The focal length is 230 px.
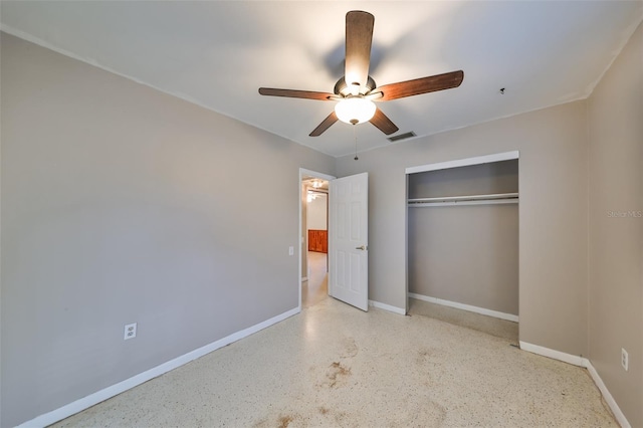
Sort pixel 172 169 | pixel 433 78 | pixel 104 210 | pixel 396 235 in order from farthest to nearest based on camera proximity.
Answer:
pixel 396 235, pixel 172 169, pixel 104 210, pixel 433 78

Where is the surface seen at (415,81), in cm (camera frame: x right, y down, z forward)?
(57, -80, 140)

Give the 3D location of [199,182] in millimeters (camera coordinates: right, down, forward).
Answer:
(-1222, -317, 2305)

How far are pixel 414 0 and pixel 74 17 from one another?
6.35 ft

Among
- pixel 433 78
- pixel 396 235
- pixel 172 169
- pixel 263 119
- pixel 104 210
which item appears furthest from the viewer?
pixel 396 235

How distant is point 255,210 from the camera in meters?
2.82

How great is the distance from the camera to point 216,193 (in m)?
2.44

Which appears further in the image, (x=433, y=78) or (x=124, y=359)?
(x=124, y=359)

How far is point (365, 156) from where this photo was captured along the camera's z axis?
12.1 ft

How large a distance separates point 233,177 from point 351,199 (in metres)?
1.78

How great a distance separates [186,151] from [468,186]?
12.2 ft

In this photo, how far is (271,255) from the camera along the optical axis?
2.99 m

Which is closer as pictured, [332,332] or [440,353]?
[440,353]

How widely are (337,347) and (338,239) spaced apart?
5.57ft

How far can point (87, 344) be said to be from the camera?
1.68 metres

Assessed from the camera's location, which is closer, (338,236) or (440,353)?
(440,353)

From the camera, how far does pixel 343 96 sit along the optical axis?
156 cm

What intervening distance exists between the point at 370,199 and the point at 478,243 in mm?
1687

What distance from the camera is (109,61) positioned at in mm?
1700

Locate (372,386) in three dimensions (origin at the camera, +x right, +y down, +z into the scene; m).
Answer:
(0.41, 1.39, 1.86)

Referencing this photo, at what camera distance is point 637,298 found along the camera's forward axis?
1.37 meters

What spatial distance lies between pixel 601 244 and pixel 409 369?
1.87m

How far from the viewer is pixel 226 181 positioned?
2527 millimetres
